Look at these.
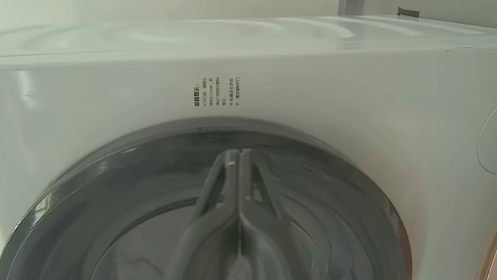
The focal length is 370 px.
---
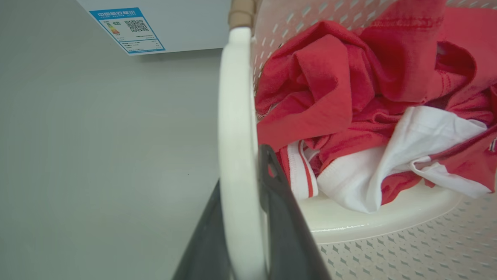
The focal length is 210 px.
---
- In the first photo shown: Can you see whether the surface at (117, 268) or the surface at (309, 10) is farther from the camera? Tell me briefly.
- Looks like the surface at (309, 10).
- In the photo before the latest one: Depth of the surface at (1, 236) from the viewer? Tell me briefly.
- The depth is 16.3 inches.
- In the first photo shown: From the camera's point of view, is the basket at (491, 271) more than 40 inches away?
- no
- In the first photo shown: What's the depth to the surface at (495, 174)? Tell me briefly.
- I'd say 18.1 inches.
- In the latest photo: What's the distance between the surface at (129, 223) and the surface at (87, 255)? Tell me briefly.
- ~3.3 inches
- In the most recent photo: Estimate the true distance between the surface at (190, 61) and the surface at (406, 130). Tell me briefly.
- I get 15.3 inches.
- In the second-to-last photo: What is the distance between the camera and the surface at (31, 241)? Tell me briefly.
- Its depth is about 14.7 inches.
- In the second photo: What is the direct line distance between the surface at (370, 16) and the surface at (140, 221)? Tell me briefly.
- Around 16.2 inches, point to point.
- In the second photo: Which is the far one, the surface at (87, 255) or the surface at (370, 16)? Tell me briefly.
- My answer is the surface at (87, 255).
